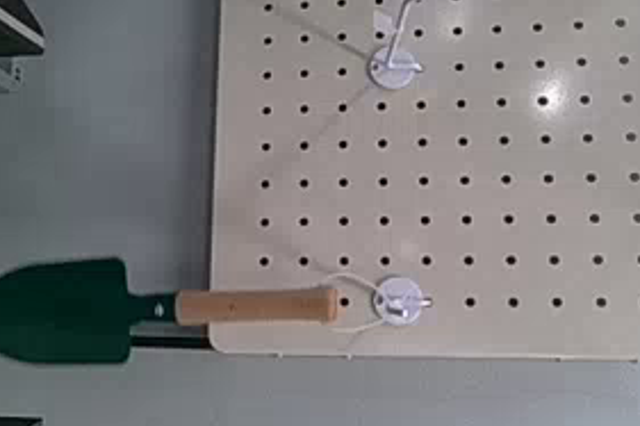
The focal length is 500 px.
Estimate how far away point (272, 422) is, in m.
0.372
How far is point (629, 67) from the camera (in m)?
0.351
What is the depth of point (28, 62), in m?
0.440
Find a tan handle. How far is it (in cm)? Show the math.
Pixel: (308, 306)
Endpoints: (176, 307), (335, 304)
Apparent span = sqrt((335 - 176)^2 + (307 - 304)^2) = 159 px
Real span ≈ 8.9 cm
Distance = focal length * real span / apparent span = 500 * 8.9 / 159 = 28.0 cm
